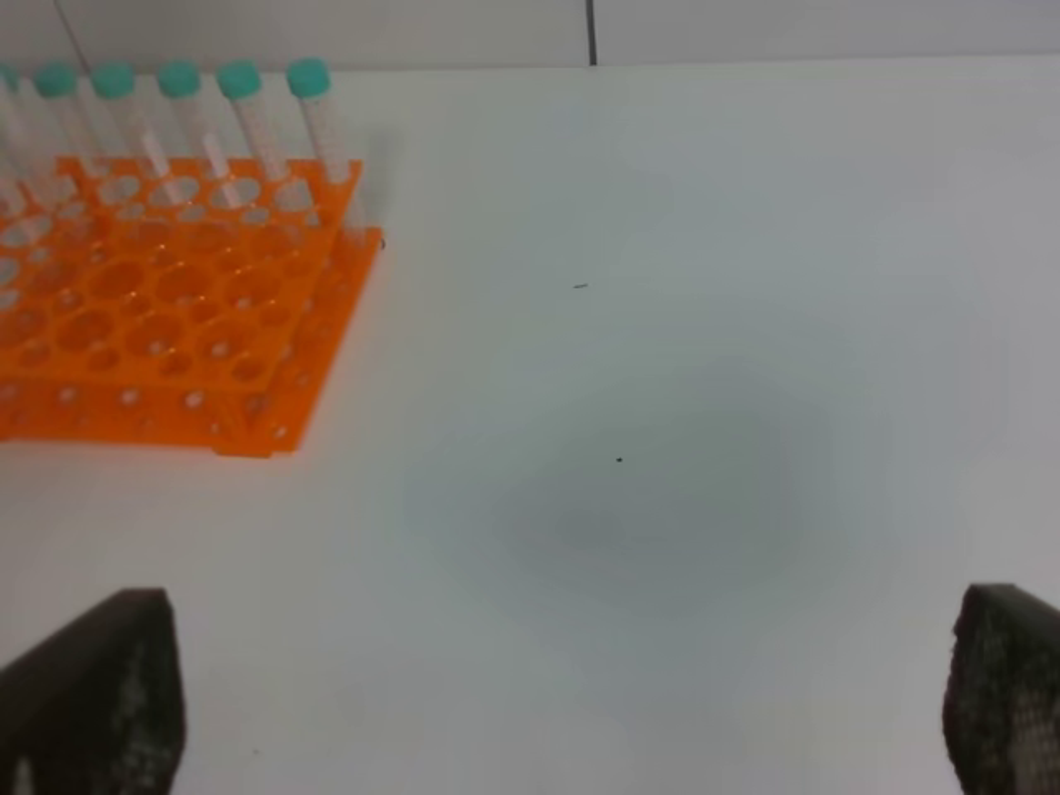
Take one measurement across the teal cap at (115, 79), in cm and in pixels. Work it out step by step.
Actual span ≈ 2.2 cm
Edge pixels: (93, 87), (134, 73)
Span in the image = √((134 − 93)² + (87 − 73)²) = 43 px
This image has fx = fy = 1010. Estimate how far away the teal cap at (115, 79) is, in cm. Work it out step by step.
Depth = focal length × actual span ÷ span in the image = 1010 × 2.2 ÷ 43 = 51.7 cm
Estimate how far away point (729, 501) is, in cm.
45.7
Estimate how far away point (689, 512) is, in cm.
45.4
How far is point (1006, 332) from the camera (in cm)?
51.7
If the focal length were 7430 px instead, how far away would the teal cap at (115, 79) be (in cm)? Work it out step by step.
Depth = focal length × actual span ÷ span in the image = 7430 × 2.2 ÷ 43 = 380.1 cm
